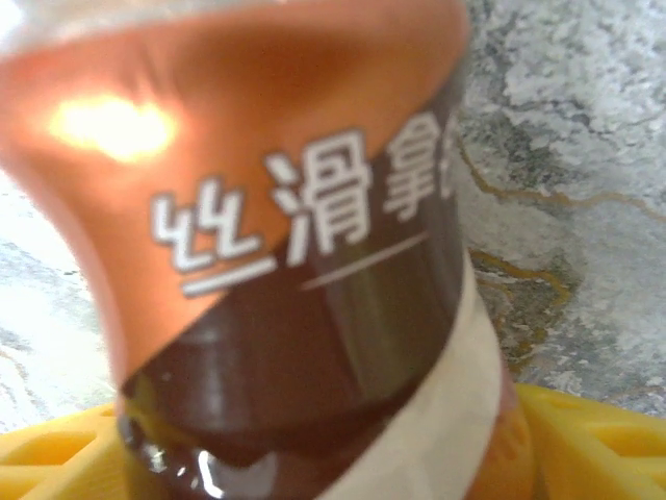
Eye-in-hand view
| the spot at (117, 453) camera distance | 0.066 m. |
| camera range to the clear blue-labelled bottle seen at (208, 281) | Not in frame. |
| coppery bottle (x, y) | (281, 240) |
